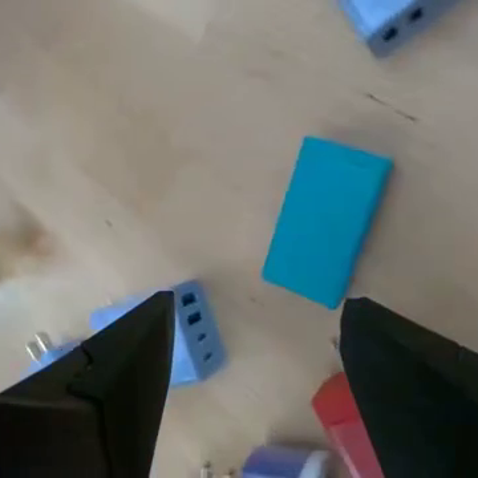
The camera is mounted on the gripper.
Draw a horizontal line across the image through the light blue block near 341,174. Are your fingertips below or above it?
below
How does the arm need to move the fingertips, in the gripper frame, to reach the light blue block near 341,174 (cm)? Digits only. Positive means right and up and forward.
[+3.5, +2.1, +6.2]
